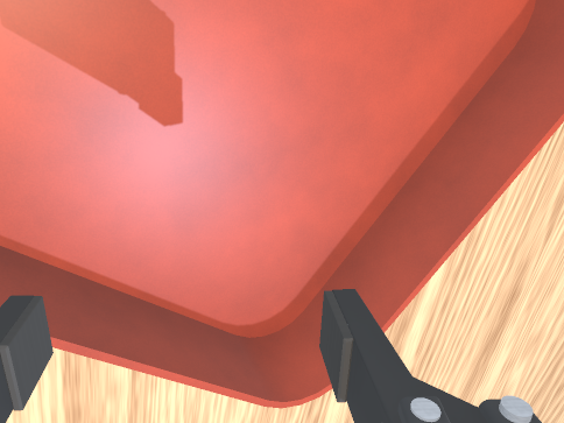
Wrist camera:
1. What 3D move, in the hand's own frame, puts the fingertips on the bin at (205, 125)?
0.3 centimetres to the right, 3.3 centimetres up, 9.6 centimetres forward
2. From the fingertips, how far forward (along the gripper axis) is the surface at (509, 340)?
~19.7 centimetres
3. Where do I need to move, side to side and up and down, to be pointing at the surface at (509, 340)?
24.9 centimetres to the right, 16.7 centimetres down
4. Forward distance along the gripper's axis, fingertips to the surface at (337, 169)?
~12.0 centimetres
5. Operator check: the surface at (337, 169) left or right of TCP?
right
